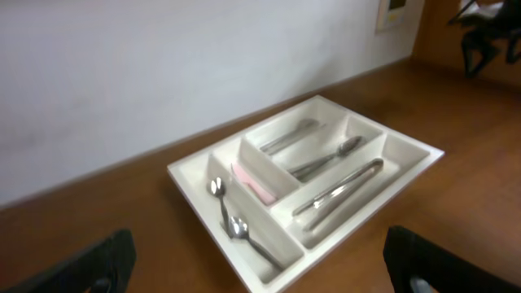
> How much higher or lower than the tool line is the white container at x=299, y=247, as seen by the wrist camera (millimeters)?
down by 221 millimetres
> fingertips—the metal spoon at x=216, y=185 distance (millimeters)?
around 450 millimetres
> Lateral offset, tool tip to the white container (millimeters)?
right by 54 millimetres
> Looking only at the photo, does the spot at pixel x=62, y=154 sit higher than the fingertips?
yes
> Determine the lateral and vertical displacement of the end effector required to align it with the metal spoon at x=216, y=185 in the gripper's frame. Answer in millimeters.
left by 91 millimetres and down by 233 millimetres
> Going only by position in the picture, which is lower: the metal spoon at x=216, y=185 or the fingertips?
the fingertips
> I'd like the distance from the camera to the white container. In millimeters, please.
around 375 millimetres
